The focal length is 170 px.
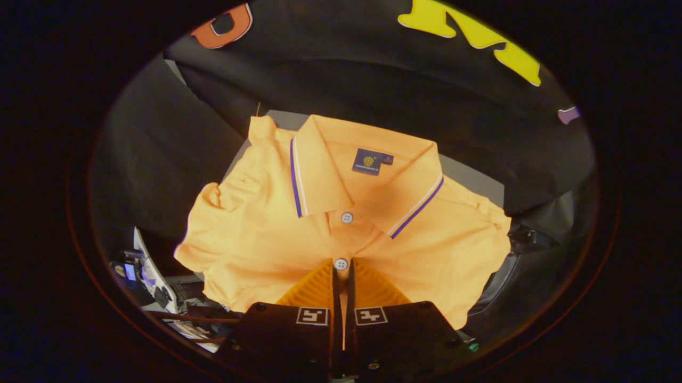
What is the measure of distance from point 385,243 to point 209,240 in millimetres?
198

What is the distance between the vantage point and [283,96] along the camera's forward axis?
598 mm

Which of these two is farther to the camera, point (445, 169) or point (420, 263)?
point (445, 169)

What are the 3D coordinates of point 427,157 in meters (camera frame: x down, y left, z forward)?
(-0.040, -0.077, 0.148)

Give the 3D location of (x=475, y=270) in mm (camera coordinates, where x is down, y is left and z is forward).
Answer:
(93, -137, 122)

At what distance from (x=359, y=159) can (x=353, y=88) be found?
48.0 cm

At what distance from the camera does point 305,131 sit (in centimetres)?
17.0

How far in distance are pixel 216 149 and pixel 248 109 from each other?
12.83 inches

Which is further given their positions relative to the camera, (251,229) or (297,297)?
(251,229)

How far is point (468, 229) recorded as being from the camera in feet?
0.438

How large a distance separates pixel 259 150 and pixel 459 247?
0.798ft

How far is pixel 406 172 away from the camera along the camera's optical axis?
14.8 centimetres

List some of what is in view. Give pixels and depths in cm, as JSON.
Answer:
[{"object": "orange polo shirt", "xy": [277, 223], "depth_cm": 15.4}, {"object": "dark blue neck label", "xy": [371, 161], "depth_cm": 16.2}]

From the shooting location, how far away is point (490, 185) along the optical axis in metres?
0.162

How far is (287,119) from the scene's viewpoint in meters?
0.202

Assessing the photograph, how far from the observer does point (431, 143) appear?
0.153 m

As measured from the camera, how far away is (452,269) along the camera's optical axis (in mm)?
124

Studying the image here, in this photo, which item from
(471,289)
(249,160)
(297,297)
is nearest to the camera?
(297,297)
